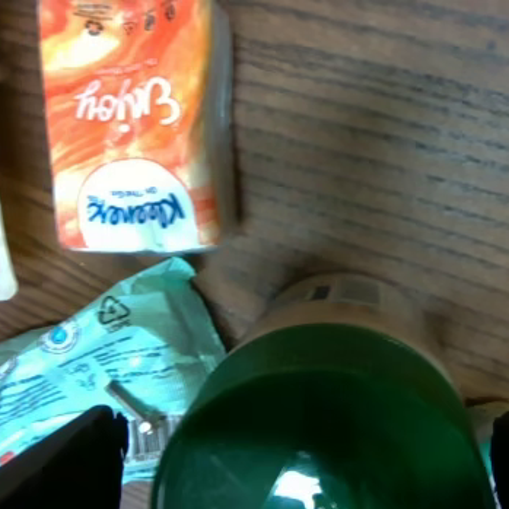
To come in line with the gripper, the small orange packet has to travel across the image to the right.
The horizontal direction the small orange packet must move in the image to reach the green-capped container @ 324,439 is right.
The way the green-capped container @ 324,439 must go, vertically in the frame, to land at the small orange packet is up.
